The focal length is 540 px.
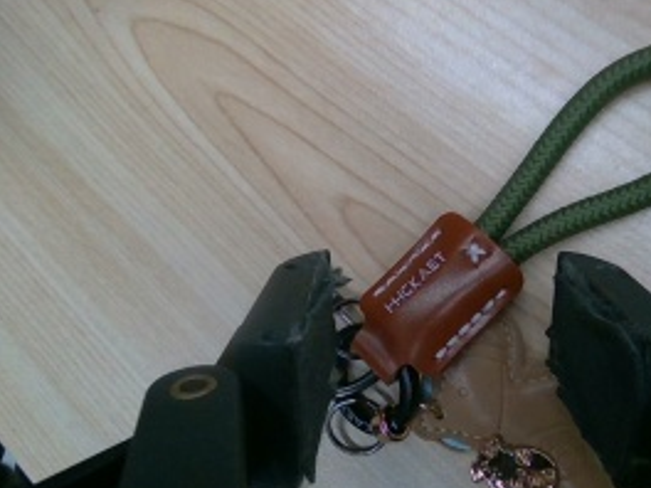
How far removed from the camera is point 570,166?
120mm

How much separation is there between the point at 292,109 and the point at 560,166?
72 millimetres

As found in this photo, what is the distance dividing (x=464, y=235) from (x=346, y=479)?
0.068 meters

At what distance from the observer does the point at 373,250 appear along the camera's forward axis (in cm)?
13.7

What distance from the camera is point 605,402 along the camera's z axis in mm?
73

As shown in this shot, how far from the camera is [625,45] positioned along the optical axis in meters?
0.118

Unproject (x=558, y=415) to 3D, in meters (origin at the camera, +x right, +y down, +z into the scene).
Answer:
(0.052, 0.038, 0.112)

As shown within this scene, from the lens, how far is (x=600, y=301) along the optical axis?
0.077 meters

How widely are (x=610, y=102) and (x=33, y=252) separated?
170 mm

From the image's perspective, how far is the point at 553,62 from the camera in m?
0.124

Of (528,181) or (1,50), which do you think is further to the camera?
(1,50)

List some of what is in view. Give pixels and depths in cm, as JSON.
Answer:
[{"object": "keychain", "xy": [459, 294], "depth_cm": 11.5}]

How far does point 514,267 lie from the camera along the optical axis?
4.46 inches

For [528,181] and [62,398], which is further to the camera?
[62,398]

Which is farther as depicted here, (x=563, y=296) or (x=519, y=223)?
(x=519, y=223)

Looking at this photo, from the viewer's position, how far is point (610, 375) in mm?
71

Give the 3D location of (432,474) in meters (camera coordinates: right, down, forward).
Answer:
(0.026, 0.056, 0.125)

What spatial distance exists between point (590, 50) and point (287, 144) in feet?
0.262
